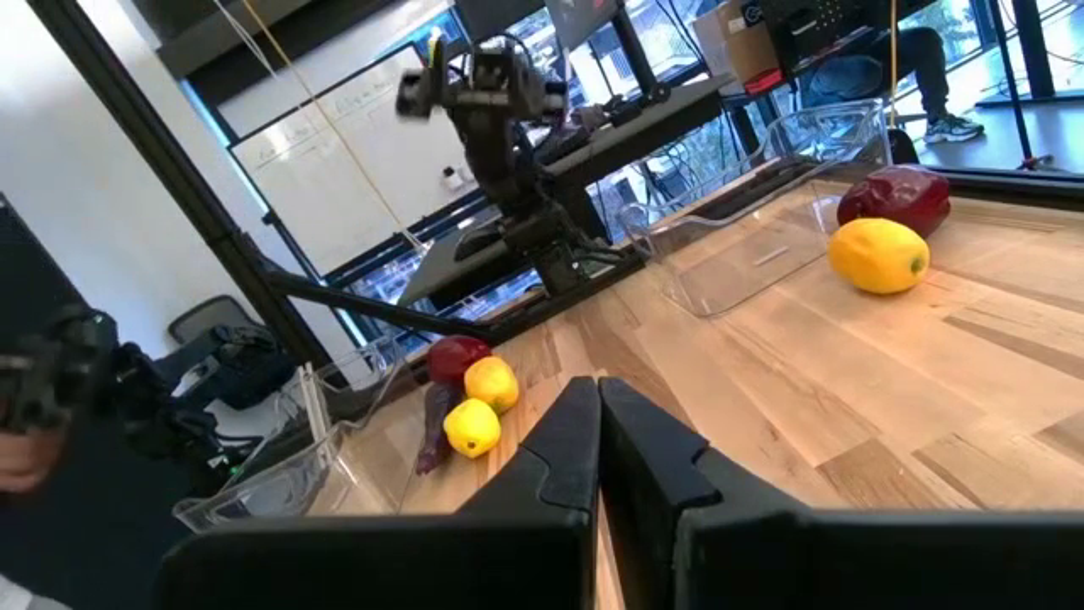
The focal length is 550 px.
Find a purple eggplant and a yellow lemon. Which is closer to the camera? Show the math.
Purple eggplant: at (446, 392), depth: about 65.6 cm
Yellow lemon: at (492, 383), depth: about 57.4 cm
Comparison: 57.4 < 65.6
Closer: yellow lemon
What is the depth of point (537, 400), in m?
0.565
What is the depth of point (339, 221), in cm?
321.2
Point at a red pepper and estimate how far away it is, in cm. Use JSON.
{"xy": [901, 194], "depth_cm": 44.9}
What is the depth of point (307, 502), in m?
0.624
